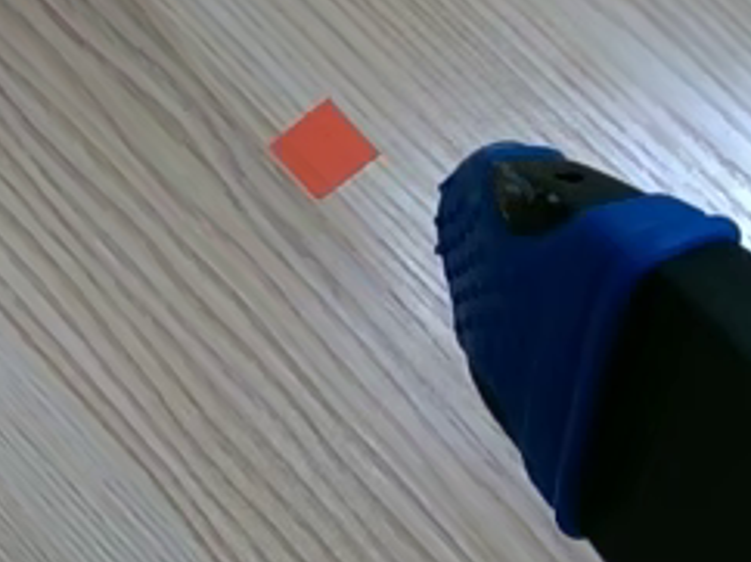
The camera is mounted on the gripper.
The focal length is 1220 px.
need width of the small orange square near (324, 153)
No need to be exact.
It measures about 2cm.
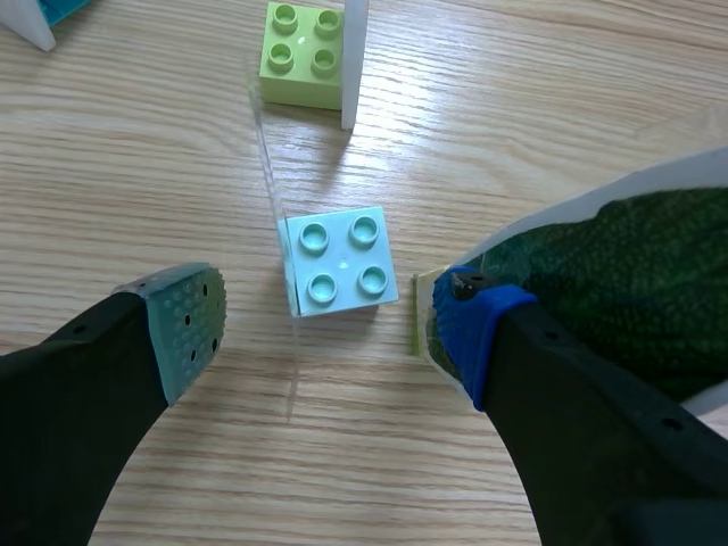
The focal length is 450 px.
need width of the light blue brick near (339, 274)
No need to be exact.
It measures about 4cm.
